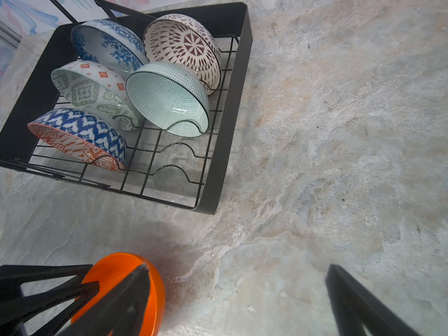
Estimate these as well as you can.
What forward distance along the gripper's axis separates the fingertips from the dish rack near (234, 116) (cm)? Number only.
21.6
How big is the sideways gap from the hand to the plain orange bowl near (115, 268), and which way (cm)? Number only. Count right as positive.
-15.4
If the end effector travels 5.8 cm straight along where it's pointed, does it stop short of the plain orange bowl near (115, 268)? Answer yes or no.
yes
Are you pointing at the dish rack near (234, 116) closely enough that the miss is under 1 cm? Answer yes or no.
no
